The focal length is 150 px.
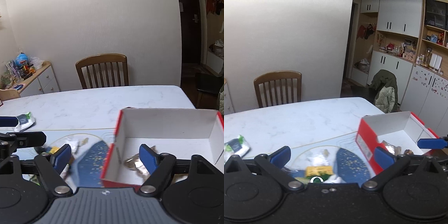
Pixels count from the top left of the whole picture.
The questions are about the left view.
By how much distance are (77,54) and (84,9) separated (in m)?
0.439

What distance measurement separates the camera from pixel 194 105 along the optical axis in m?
1.706

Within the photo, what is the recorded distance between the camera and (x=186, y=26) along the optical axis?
7.349ft

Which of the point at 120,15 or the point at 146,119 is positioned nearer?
the point at 146,119

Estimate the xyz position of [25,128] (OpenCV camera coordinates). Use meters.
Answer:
(-0.376, 0.073, 0.551)

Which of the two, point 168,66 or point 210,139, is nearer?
point 210,139

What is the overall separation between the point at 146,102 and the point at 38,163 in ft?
1.800

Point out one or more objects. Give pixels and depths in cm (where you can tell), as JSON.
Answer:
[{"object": "red-and-white box", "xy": [171, 122], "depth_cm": 38.2}, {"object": "foil packet", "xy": [136, 162]}]

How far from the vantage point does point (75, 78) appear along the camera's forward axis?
1.433 metres

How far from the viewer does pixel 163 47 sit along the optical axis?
1.198 meters

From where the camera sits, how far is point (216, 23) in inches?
71.01

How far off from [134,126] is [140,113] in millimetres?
50

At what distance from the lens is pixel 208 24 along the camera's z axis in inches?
79.68

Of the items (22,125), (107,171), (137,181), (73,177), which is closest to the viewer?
(107,171)

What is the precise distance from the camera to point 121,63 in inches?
48.68

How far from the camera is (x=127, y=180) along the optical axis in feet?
1.092

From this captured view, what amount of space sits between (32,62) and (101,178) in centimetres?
137.4

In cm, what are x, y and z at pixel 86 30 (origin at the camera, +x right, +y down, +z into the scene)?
(-22.2, -72.3, 114.4)
